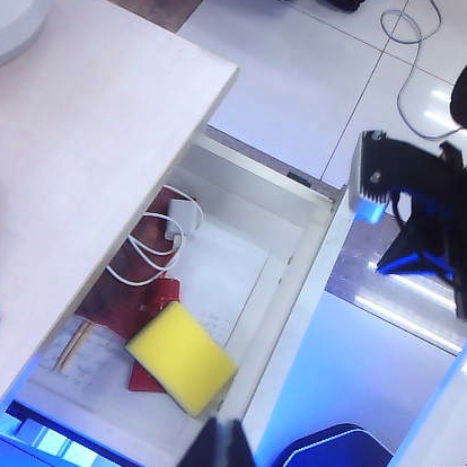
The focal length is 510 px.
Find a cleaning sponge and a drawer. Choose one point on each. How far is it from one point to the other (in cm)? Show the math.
Cleaning sponge: pixel (175, 347), depth ~ 53.7 cm
Drawer: pixel (257, 266), depth ~ 65.3 cm
Difference across the image ~ 11.2 cm
Depth difference = 65.3 - 53.7 = 11.6 cm
Distance = sqrt(difference across the image**2 + depth difference**2) = sqrt(11.2**2 + 11.6**2) = 16.1 cm
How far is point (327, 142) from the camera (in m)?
1.559
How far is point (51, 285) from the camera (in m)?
0.426
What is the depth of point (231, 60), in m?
1.639
